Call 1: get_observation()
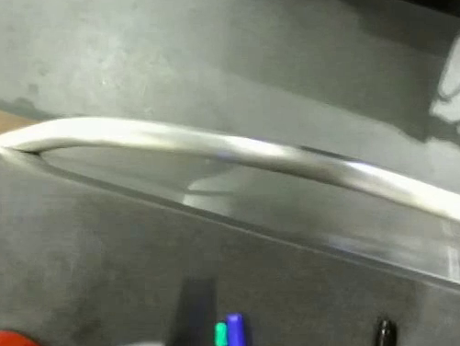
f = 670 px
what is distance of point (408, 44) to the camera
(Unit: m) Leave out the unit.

1.23

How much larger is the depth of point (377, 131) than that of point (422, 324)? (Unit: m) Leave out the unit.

0.84

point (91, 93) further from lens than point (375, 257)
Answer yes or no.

yes

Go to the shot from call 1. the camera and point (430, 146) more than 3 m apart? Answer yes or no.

no

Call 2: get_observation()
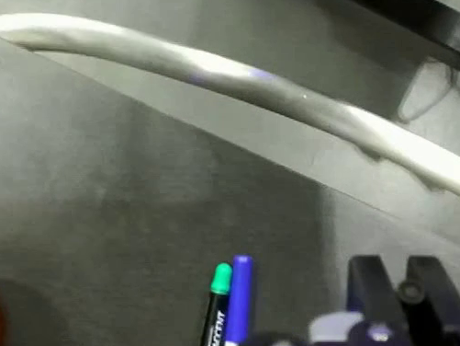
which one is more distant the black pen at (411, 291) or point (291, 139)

point (291, 139)

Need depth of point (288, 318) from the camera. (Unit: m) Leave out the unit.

0.36

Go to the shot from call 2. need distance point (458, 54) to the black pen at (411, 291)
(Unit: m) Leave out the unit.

1.07

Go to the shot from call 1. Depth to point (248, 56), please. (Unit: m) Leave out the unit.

1.28

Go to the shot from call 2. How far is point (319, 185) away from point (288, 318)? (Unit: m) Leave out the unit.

0.07

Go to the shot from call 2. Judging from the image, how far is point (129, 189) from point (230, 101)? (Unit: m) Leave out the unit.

0.87

